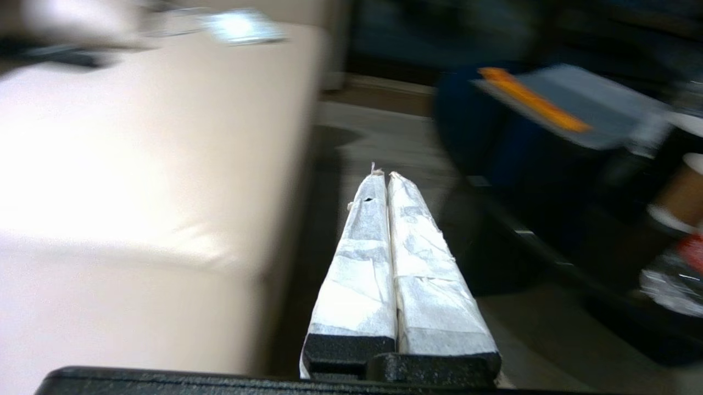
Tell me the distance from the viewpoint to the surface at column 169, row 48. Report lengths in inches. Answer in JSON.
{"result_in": 28.2}
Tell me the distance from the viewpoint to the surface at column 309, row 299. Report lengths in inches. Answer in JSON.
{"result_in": 33.2}
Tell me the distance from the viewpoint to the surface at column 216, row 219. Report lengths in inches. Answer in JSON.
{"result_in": 16.8}
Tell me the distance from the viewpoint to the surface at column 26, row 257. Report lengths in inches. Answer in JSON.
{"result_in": 14.0}
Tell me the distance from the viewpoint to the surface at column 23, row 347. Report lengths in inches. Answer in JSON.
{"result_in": 11.5}
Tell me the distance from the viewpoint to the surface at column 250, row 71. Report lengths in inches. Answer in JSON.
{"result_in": 27.2}
